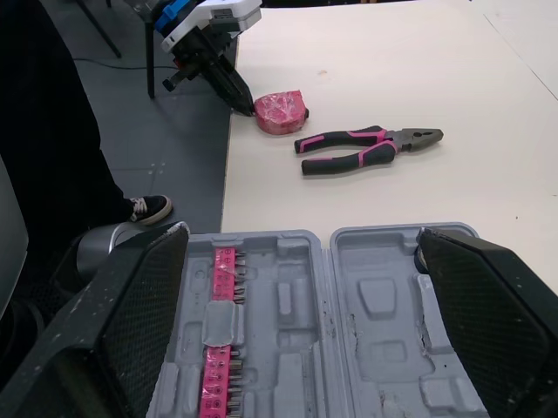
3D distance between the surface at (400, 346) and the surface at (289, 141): 22.9 cm
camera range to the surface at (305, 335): 23.6 cm
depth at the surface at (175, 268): 8.9 cm
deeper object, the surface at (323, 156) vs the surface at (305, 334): The surface at (323, 156)
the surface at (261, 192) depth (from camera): 32.8 cm
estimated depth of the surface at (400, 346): 23.5 cm
